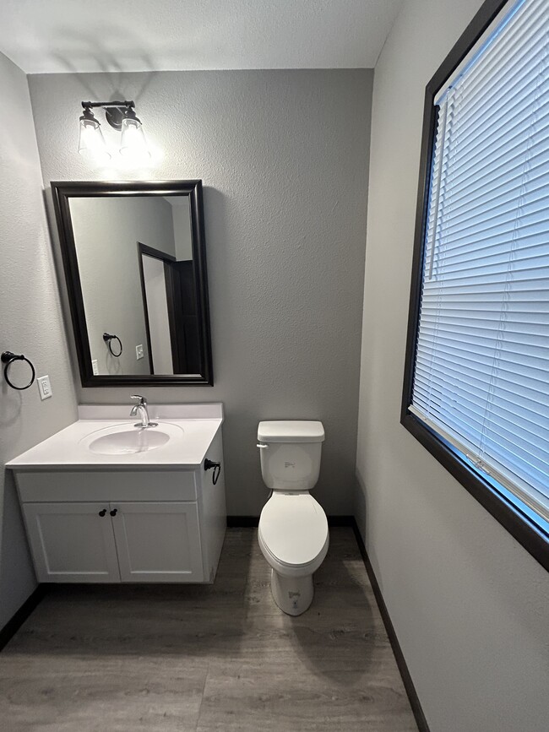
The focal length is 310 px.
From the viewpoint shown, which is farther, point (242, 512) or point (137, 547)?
point (242, 512)

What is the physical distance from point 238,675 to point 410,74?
7.86 feet

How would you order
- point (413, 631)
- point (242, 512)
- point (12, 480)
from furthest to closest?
1. point (242, 512)
2. point (12, 480)
3. point (413, 631)

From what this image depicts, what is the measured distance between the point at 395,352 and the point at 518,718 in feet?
3.39

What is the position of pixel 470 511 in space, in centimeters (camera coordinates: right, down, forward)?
(50, 37, 79)

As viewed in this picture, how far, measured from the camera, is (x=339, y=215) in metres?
1.66

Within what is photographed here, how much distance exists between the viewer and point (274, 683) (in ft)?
3.93

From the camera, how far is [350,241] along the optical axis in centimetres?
169

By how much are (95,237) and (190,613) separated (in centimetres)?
198

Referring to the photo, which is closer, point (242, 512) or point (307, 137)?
point (307, 137)

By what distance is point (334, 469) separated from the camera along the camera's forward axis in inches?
77.2

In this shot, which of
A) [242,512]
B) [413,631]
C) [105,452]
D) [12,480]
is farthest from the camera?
[242,512]

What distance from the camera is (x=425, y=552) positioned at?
1.04m

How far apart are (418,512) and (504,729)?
0.50 metres

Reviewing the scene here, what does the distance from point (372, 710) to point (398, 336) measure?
4.56ft

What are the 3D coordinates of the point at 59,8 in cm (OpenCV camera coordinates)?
(-84, -140, 121)

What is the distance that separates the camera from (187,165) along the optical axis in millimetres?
1604

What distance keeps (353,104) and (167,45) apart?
0.90 meters

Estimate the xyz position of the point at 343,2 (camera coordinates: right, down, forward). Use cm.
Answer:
(27, -141, 119)

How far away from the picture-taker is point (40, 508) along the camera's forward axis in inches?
55.0

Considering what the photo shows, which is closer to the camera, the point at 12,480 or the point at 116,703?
the point at 116,703

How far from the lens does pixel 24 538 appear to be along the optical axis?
1448 millimetres

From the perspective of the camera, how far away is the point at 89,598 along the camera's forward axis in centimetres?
157
